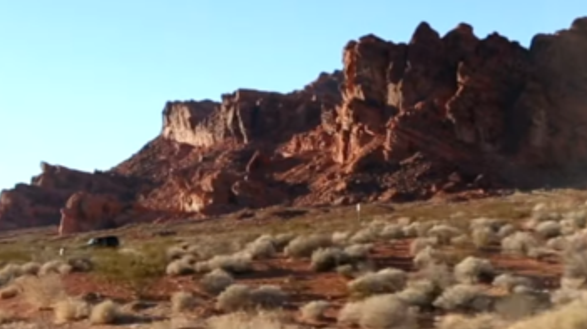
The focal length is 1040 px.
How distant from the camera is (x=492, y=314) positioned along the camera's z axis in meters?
16.9

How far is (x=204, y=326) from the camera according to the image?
1941 cm

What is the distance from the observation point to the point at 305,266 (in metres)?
28.4

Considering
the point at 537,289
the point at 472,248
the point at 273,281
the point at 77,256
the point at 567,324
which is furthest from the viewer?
the point at 77,256

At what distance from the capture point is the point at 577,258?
21.9 meters

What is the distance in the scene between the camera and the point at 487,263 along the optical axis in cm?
2422

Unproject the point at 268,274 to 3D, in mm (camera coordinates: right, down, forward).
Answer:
(-669, 2841, 26953)

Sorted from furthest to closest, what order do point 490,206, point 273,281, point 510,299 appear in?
1. point 490,206
2. point 273,281
3. point 510,299

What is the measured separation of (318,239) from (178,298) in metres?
11.4

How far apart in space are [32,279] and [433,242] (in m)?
11.7

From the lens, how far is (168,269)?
91.3 feet

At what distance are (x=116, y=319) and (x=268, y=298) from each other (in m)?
3.22

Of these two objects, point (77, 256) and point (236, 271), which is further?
point (77, 256)

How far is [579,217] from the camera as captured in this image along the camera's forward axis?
113 ft

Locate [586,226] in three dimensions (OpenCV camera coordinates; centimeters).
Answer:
(852, 180, 3195)

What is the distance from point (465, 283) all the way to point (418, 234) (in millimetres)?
14480

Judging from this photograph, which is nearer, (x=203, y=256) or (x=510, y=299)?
(x=510, y=299)

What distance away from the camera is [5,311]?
2590cm

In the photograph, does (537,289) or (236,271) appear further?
(236,271)

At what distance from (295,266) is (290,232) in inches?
617

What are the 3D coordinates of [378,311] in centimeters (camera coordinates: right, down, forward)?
(134, 235, 1703)

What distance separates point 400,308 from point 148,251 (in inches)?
643

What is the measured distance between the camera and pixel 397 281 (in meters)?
21.9
